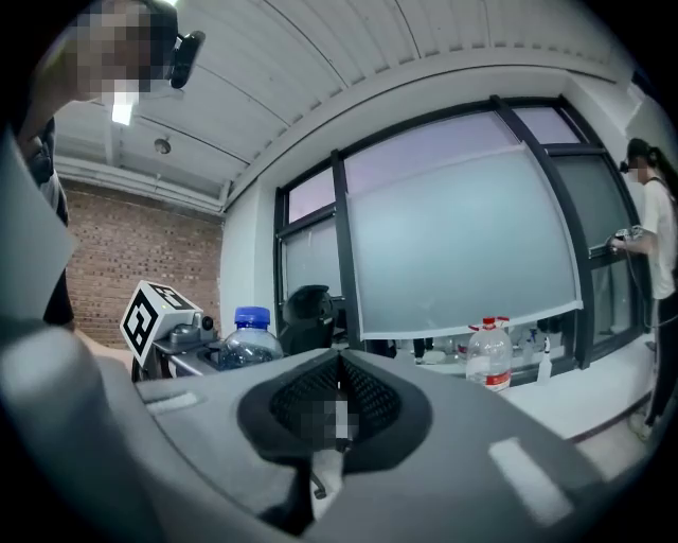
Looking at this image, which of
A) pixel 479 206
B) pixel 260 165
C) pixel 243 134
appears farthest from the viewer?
pixel 260 165

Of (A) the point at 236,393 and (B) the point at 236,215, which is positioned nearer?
(A) the point at 236,393

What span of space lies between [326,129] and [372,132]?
17.81 inches

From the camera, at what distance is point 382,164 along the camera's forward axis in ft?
4.180

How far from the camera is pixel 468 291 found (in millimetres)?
863

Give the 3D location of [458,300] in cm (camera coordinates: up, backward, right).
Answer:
(-19.8, -89.2, 76.4)

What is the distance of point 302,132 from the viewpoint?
4.279ft

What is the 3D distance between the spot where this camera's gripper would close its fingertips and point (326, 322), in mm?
634

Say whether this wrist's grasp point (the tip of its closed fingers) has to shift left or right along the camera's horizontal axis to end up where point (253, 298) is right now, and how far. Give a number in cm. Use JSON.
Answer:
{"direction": "left", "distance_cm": 85.6}

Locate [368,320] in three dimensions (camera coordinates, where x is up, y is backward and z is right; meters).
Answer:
(-0.396, -1.206, 0.217)

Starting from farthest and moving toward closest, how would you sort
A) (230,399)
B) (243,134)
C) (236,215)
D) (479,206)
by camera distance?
(236,215), (243,134), (479,206), (230,399)

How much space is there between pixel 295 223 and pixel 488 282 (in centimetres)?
175.6

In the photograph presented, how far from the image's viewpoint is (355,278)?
126.5 centimetres

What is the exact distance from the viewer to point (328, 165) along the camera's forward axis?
1.617m

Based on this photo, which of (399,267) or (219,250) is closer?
(399,267)

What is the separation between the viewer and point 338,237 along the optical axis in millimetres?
1329

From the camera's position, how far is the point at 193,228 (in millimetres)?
1814

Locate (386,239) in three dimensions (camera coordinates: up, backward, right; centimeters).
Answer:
(24.0, -119.8, 35.4)

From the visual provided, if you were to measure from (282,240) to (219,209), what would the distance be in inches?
49.84

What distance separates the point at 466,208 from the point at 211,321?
1367 millimetres

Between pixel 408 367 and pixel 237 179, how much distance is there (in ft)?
8.977

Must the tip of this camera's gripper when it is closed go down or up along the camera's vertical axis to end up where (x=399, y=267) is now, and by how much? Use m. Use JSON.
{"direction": "up", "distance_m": 0.070}

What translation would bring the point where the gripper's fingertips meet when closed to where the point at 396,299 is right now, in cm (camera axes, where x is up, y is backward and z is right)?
(-16.0, -100.3, 41.4)

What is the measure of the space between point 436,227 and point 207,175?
2846 millimetres

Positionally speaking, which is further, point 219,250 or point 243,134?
point 219,250

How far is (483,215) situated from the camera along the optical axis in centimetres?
83.6

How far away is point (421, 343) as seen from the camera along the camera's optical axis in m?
1.117
